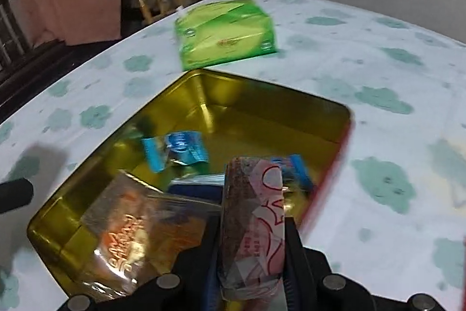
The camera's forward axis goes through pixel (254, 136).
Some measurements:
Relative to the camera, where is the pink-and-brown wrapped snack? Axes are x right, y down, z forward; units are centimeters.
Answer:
[0.1, 2.7, 10.1]
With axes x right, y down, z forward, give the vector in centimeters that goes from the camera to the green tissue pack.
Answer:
[-3.0, -14.7, 37.3]
